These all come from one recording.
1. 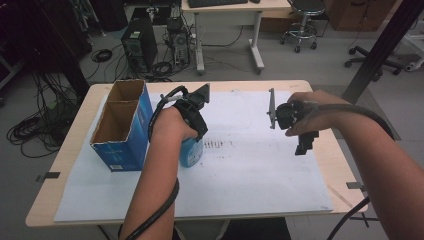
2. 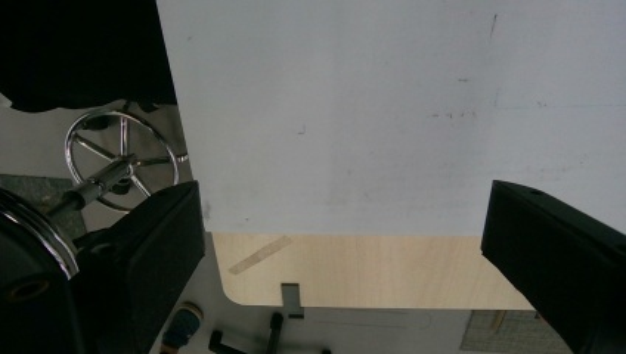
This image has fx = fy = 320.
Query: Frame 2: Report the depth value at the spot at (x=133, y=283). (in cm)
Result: Its depth is about 6.1 cm.
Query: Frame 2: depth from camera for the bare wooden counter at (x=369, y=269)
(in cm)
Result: It's 35.7 cm away.
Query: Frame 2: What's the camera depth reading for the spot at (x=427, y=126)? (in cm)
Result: Close to 25.7 cm.
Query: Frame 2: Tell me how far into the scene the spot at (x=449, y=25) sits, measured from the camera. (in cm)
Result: Roughly 22.4 cm.
